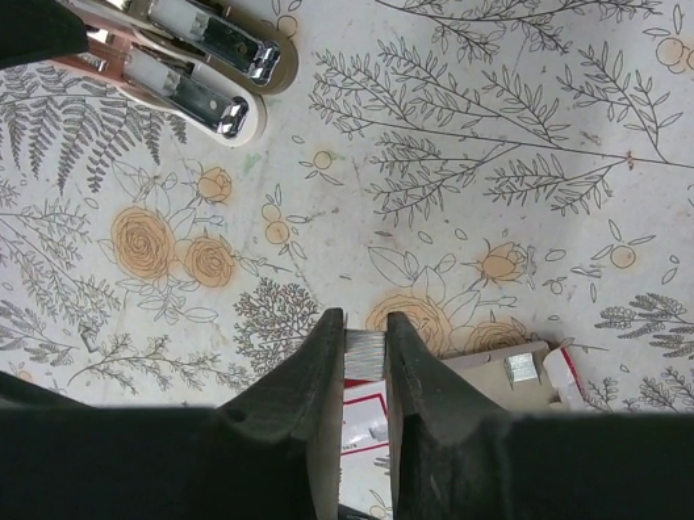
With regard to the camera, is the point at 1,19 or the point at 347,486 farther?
the point at 347,486

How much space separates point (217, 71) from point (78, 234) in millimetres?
129

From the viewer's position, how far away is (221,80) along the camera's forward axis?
0.228m

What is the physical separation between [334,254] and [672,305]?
14.4cm

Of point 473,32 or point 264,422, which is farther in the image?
point 473,32

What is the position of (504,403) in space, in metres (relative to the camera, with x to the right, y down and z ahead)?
(0.070, 0.064, 0.227)

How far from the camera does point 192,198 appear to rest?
0.847ft

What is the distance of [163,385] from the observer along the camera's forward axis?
11.65 inches

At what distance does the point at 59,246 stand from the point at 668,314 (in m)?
0.307

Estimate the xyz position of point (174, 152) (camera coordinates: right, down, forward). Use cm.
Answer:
(-8.4, -5.2, 25.5)

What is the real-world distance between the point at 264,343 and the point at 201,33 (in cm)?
14.8

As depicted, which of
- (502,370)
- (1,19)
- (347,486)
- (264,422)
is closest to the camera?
(264,422)

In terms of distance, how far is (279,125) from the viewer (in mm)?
234

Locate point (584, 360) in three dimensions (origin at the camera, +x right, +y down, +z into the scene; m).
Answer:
(0.102, 0.043, 0.216)

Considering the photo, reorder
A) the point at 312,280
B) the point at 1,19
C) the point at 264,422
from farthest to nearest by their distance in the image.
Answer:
the point at 312,280 → the point at 1,19 → the point at 264,422

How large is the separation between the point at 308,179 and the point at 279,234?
0.101 feet

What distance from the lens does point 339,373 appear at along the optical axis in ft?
0.358

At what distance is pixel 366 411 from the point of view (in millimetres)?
236

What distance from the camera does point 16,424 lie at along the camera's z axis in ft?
0.112

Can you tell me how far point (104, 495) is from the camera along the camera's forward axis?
0.101 ft

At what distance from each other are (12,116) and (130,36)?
0.113 m

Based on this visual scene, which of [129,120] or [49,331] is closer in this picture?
[129,120]

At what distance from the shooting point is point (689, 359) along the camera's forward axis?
0.202m
